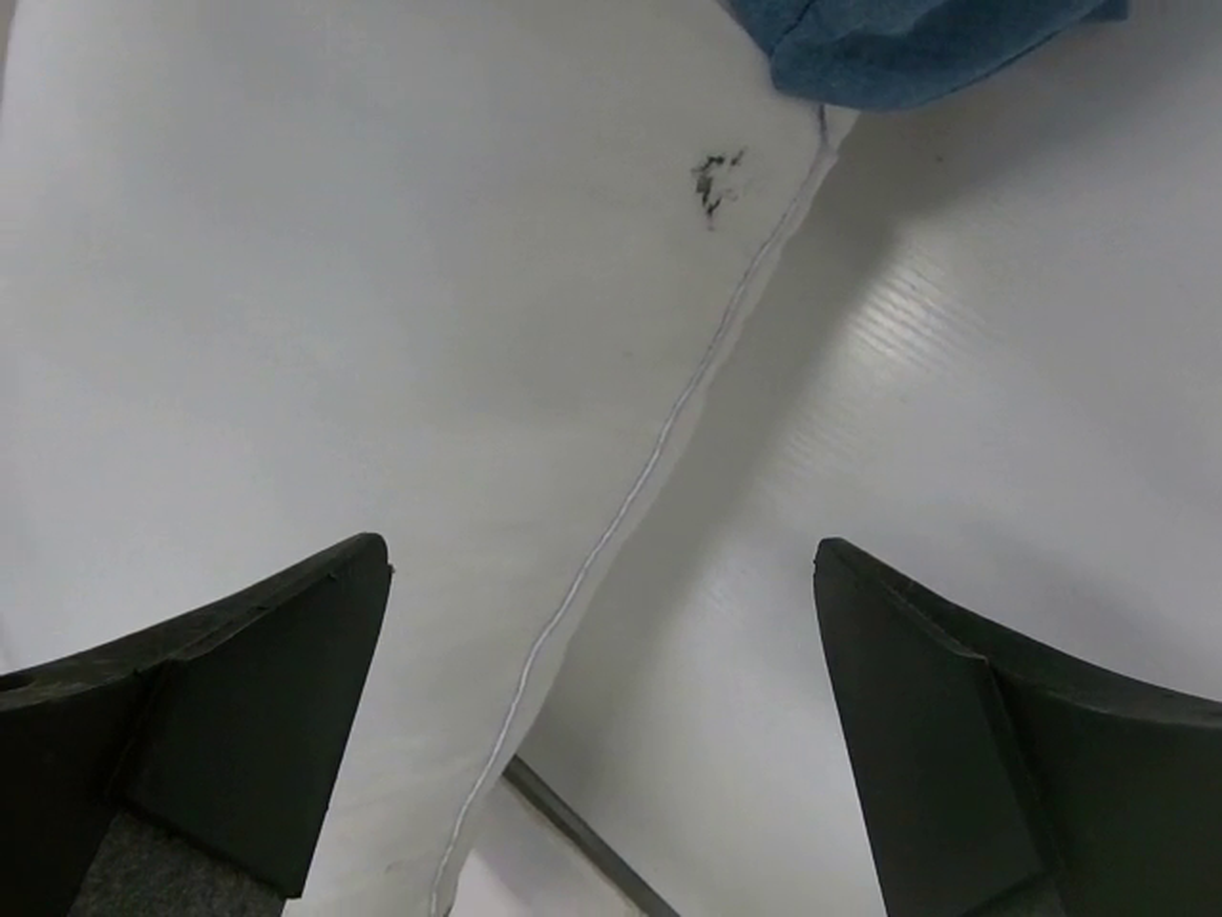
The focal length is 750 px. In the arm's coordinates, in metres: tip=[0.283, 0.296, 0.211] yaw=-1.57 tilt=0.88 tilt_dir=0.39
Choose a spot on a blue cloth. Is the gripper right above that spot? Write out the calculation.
Blue cloth: at (875, 56)
Spot straight below the gripper: (802, 467)
Error right in the picture: about 0.040 m
Error up in the picture: about 0.119 m
Picture right, in the arm's axes = (cos(yaw), sin(yaw)) = (cos(-1.57), sin(-1.57)) = (0.001, -1.000)
Picture up, in the arm's axes = (-sin(yaw), cos(yaw)) = (1.000, 0.001)
Move = error right * picture right + error up * picture up = 0.040 * (0.001, -1.000) + 0.119 * (1.000, 0.001) = (0.119, -0.040) m
New position = tip + move = (0.283, 0.296) + (0.119, -0.040) = (0.402, 0.256) m
Distance to move = sqrt(0.119^2 + (-0.040)^2) = 0.126 m
Lined up (within 0.02 m)? 0.126 >= 0.02, so no
